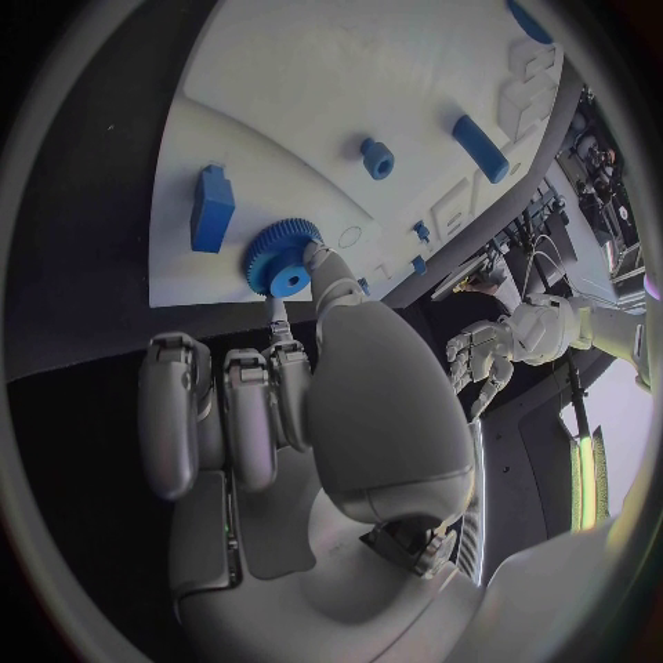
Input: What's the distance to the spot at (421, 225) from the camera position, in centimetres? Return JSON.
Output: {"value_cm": 18.7}
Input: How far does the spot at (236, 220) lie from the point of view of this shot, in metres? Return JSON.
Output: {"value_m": 0.091}
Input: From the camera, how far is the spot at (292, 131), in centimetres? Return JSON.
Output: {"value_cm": 5.6}
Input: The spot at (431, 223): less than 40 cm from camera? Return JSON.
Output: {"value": true}
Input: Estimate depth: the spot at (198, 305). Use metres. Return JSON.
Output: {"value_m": 0.131}
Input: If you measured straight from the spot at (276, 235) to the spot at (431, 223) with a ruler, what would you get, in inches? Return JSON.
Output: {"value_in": 7.9}
